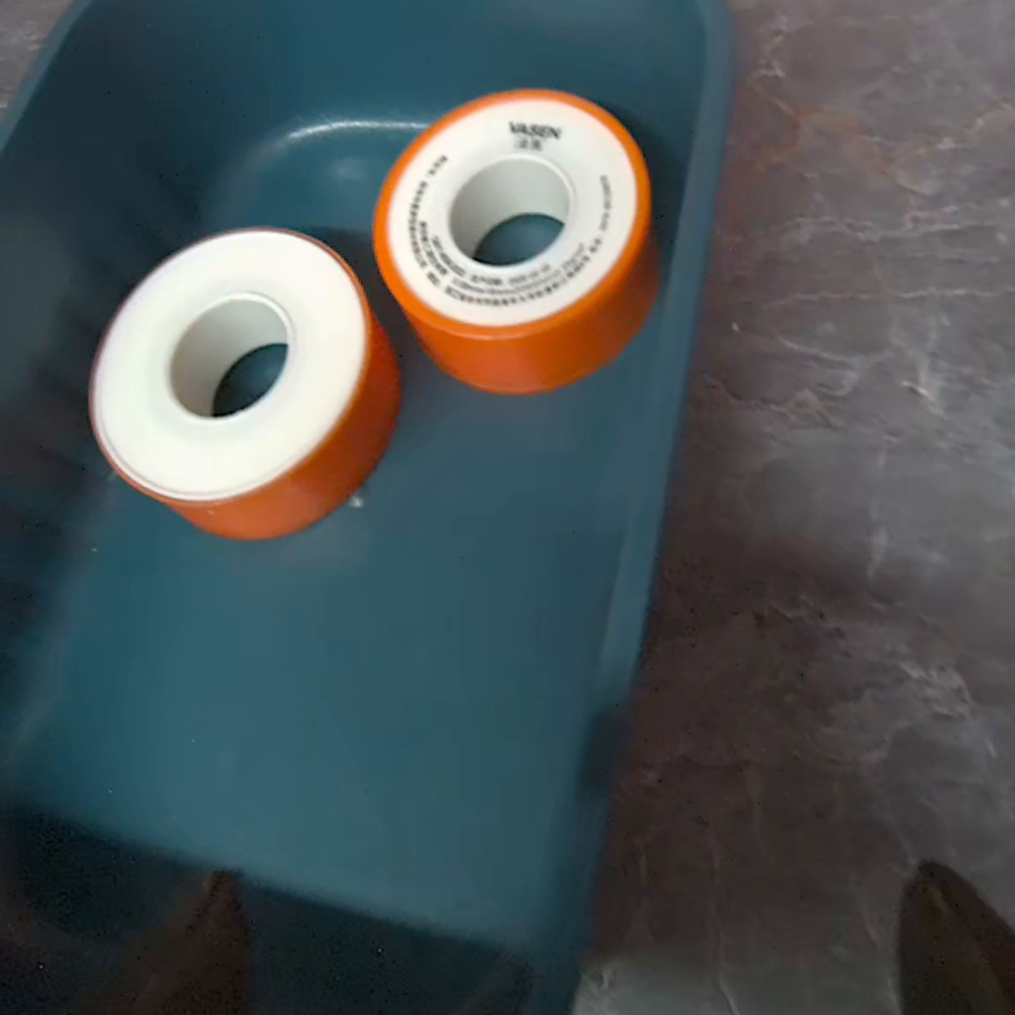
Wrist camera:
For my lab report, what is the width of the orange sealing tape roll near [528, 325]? Just about 6.6 cm.
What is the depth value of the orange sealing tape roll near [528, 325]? Its depth is about 20.2 cm.
